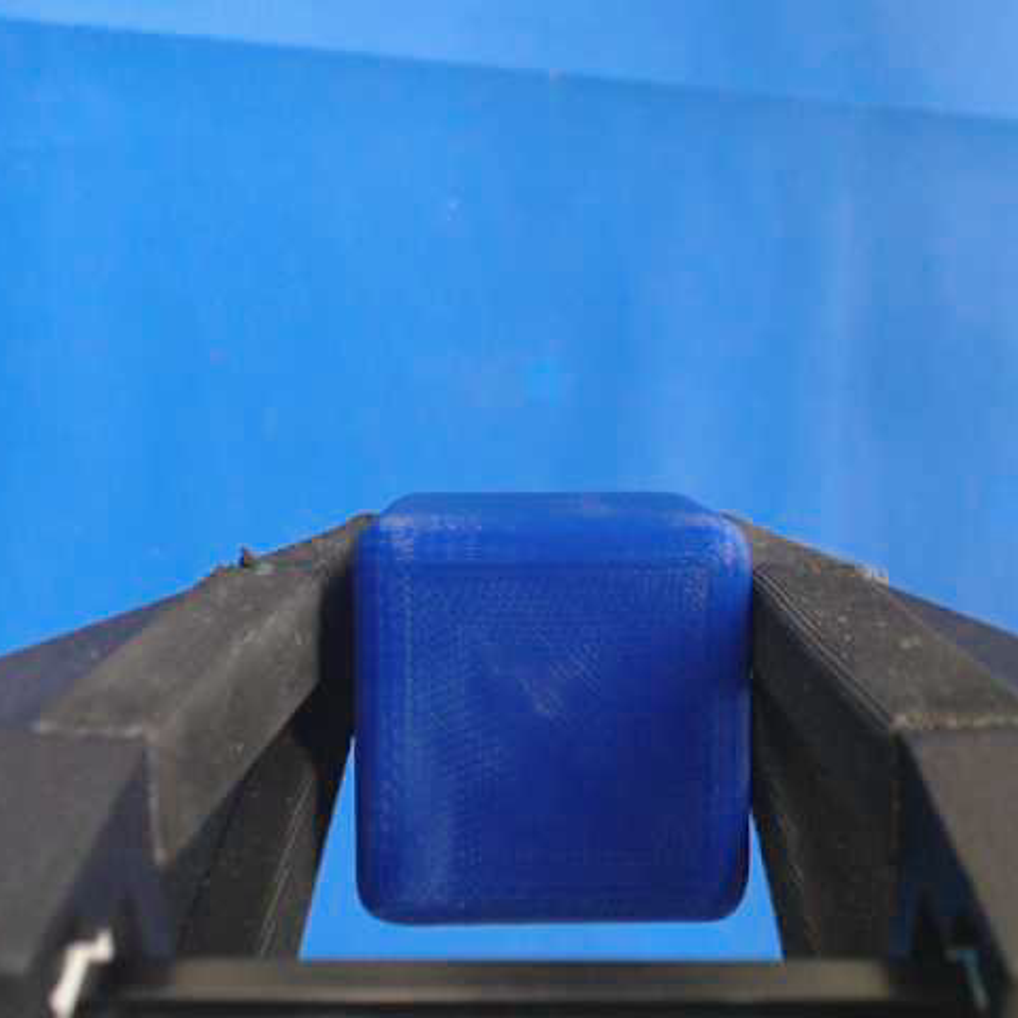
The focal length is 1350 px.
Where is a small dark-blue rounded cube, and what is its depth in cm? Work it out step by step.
Position in the image: (550, 713)
Endpoints: (357, 709), (749, 709)
Size in pixels = 749 - 357 = 392 px
Actual size ≈ 3.7 cm
Depth = focal length × actual size / size in pixels = 1350 × 3.7 / 392 = 12.7 cm
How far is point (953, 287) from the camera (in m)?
0.38
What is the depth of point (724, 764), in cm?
12.6
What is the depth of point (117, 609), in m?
0.36
